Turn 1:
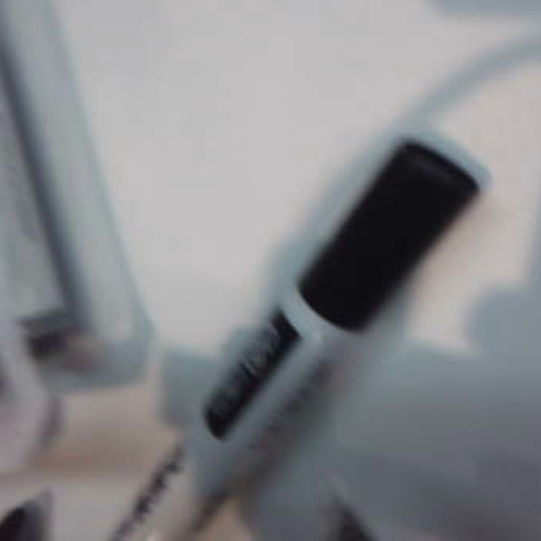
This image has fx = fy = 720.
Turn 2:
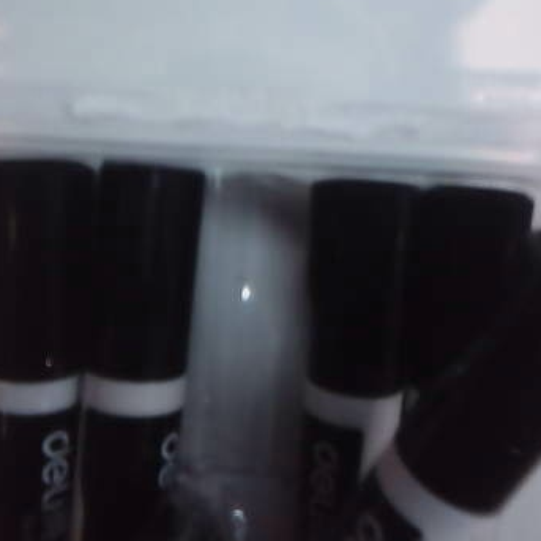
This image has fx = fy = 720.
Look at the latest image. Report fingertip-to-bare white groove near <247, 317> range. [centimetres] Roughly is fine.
Approx. 3 cm.
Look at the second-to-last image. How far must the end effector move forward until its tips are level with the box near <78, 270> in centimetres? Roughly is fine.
Approx. 7 cm.
